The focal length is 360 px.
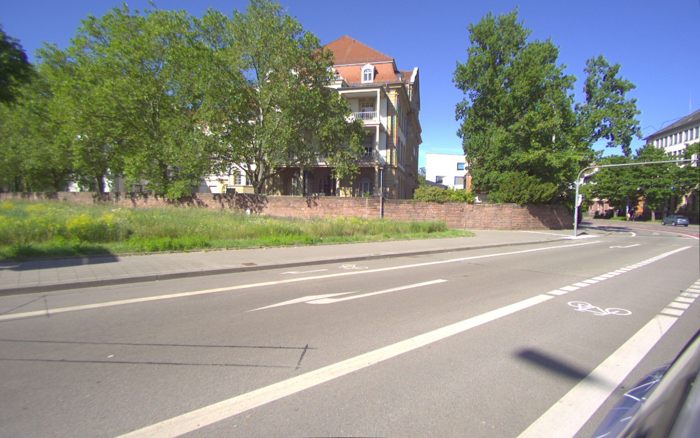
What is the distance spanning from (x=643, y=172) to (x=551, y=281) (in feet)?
281

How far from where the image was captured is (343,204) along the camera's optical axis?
100 ft

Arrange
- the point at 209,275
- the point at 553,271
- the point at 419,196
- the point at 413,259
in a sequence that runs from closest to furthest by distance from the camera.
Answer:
1. the point at 209,275
2. the point at 553,271
3. the point at 413,259
4. the point at 419,196

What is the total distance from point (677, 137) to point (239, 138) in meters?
92.0

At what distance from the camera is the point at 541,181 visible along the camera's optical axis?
31.7 meters

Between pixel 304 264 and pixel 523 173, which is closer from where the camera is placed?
pixel 304 264

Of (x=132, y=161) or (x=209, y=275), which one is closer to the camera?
(x=209, y=275)

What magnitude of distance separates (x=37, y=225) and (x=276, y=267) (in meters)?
7.01

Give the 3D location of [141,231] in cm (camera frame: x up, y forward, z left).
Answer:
(-51, 1194, 671)

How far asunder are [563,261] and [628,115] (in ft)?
81.3

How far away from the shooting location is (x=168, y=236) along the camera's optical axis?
11.4 m

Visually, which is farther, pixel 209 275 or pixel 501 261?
pixel 501 261

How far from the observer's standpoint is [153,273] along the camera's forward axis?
26.3 ft

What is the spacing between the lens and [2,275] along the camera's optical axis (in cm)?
724

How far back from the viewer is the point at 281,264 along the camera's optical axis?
395 inches

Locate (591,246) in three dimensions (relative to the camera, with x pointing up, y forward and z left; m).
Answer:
(-1.50, 17.66, -12.01)

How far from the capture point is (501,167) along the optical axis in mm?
39707

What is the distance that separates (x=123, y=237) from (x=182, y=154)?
18002 millimetres

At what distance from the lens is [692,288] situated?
770 cm

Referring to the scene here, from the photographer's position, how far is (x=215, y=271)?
348 inches

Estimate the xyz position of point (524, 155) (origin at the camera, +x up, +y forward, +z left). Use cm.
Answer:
(500, 3171, -1572)

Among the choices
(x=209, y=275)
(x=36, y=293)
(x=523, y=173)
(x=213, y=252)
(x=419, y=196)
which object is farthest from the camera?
(x=523, y=173)

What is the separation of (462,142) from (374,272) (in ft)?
113
